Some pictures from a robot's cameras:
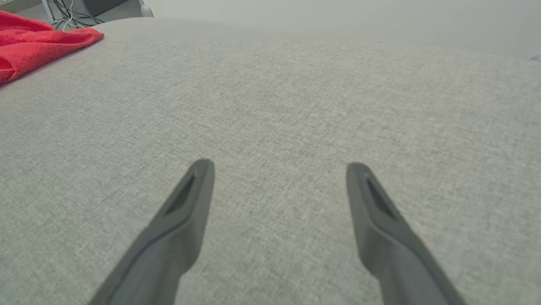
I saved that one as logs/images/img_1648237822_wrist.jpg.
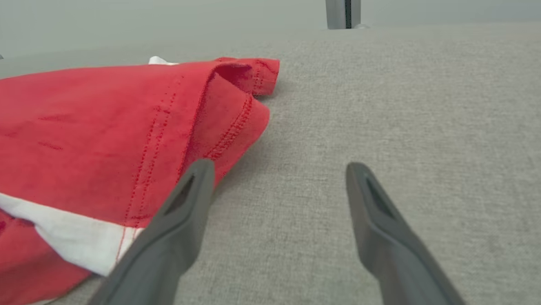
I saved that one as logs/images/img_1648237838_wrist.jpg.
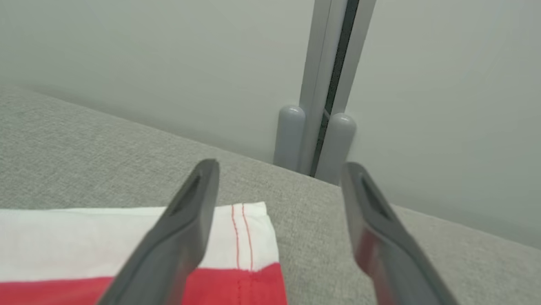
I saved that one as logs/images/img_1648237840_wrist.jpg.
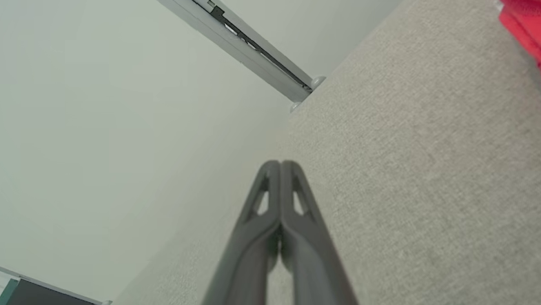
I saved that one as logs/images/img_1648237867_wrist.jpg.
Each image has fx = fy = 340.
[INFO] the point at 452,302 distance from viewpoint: 14.9 cm
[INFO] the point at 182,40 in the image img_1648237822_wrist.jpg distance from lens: 35.5 cm
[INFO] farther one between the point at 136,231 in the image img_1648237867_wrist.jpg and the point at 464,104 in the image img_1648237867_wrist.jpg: the point at 136,231 in the image img_1648237867_wrist.jpg
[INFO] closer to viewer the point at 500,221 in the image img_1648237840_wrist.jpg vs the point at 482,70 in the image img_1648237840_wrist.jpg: the point at 482,70 in the image img_1648237840_wrist.jpg
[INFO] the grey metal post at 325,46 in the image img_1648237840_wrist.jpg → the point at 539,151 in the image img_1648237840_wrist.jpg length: 28.7 cm
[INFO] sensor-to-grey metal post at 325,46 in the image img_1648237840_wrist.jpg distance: 41.0 cm
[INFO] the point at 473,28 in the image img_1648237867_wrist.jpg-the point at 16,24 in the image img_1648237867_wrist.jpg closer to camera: the point at 473,28 in the image img_1648237867_wrist.jpg
